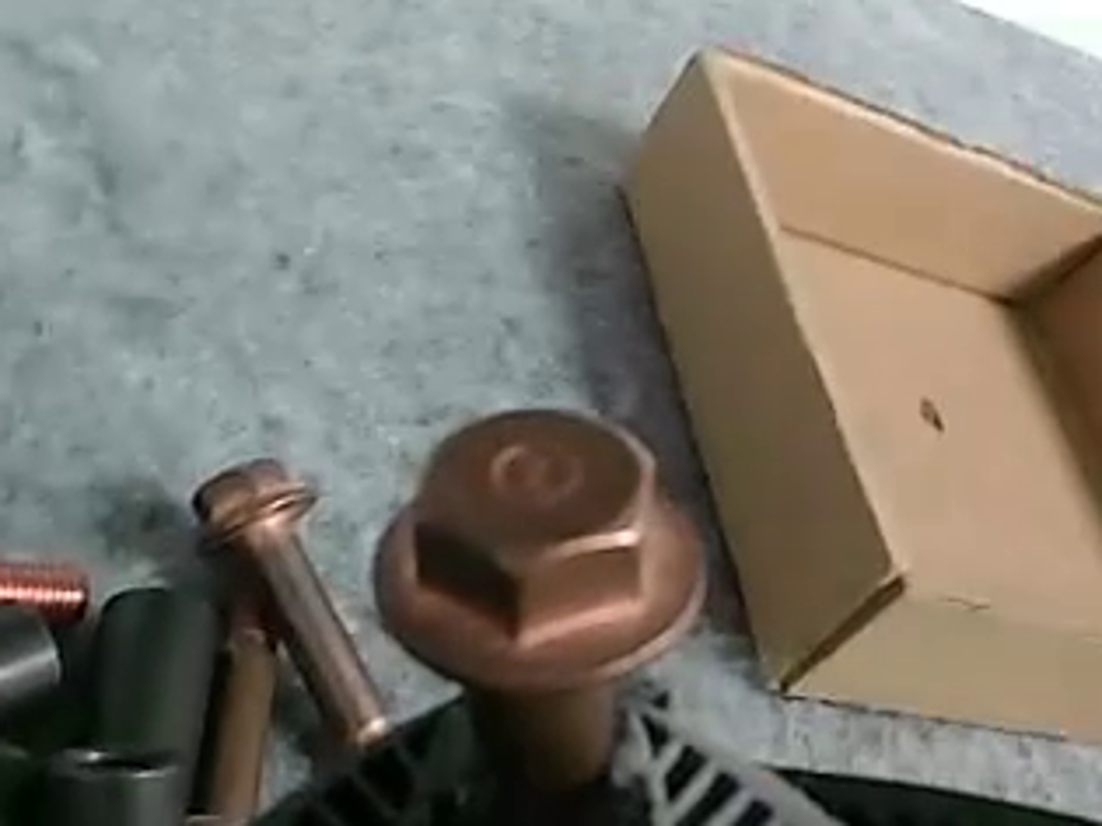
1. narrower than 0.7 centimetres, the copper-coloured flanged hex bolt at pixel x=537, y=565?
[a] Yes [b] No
[b]
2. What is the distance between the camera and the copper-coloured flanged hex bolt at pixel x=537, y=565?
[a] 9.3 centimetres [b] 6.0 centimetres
[a]
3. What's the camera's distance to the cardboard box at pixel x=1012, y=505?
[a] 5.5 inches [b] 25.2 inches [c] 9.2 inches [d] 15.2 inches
[d]
